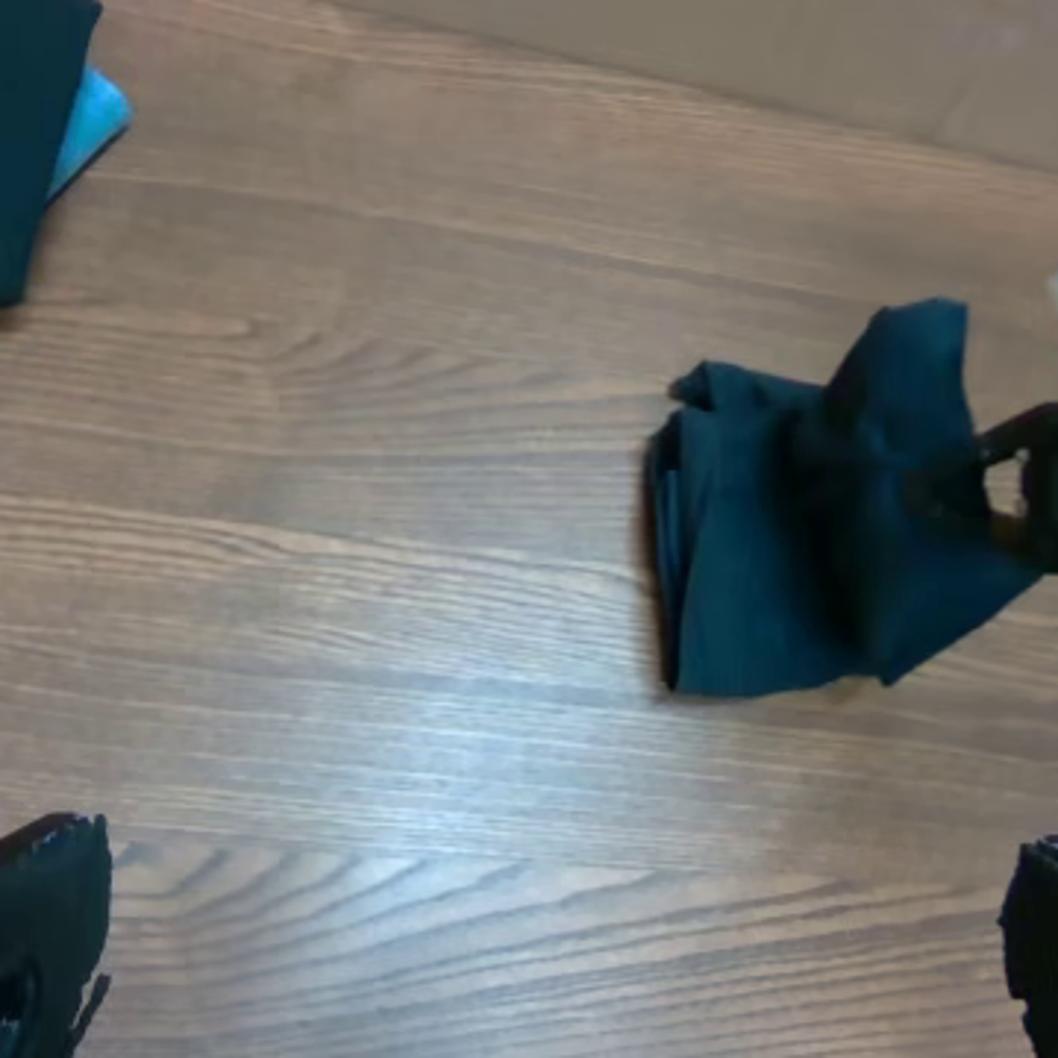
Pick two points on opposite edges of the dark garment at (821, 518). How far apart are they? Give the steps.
Physical size ≈ 18.2 cm
Opposite edges: (784, 380), (864, 675)
Size in the image = √((864 − 784)² + (675 − 380)²) = 306 px
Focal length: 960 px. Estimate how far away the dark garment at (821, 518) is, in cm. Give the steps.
Depth = focal length × physical size ÷ size in the image = 960 × 18.2 ÷ 306 = 57.1 cm
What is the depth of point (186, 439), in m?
0.509
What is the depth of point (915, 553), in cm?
44.7
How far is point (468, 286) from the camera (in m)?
0.584
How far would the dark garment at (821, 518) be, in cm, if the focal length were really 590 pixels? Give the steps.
Depth = focal length × physical size ÷ size in the image = 590 × 18.2 ÷ 306 = 35.1 cm
